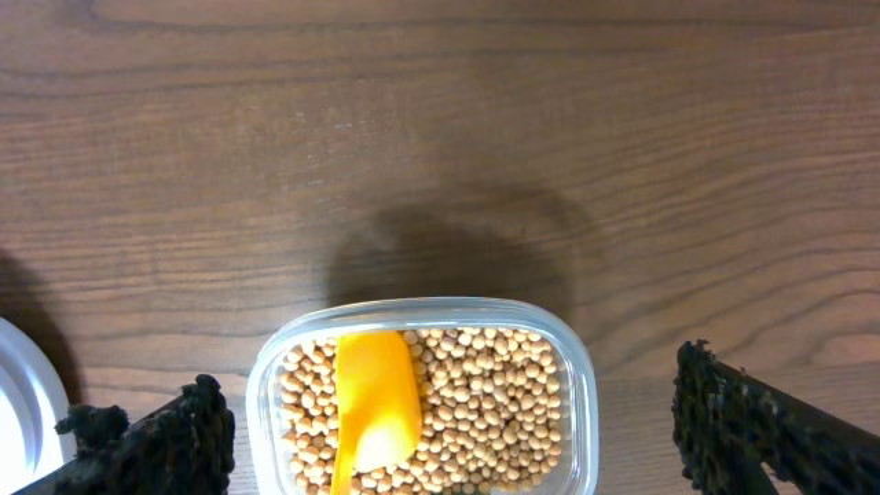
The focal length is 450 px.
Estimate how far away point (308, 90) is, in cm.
25.6
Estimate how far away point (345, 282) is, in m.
0.270
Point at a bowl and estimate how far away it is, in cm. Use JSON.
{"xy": [392, 315], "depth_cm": 20.1}
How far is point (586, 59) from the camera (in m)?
0.248
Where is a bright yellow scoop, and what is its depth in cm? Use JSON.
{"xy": [377, 393], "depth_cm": 19.4}
